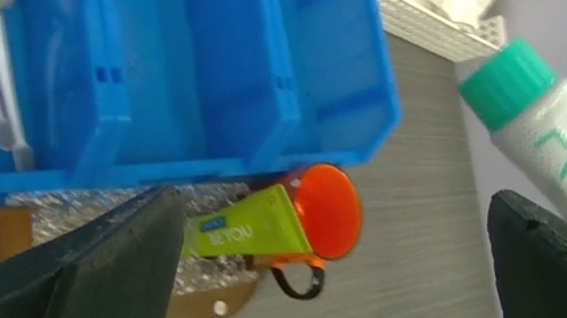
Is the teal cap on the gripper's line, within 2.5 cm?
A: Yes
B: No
B

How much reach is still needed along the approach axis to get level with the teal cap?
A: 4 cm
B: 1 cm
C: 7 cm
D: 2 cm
A

